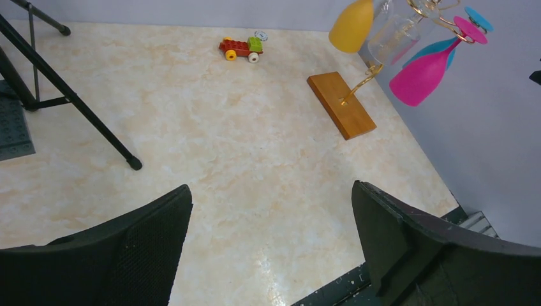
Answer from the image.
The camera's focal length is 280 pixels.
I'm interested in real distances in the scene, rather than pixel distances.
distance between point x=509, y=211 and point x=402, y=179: 31.1 centimetres.
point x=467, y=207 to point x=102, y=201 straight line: 96.3 centimetres.
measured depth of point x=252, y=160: 60.2 centimetres.
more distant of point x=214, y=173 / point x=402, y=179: Point x=402, y=179.
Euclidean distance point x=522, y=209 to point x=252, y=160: 73.8 centimetres.
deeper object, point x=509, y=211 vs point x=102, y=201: Point x=509, y=211.
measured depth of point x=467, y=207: 83.8 centimetres.
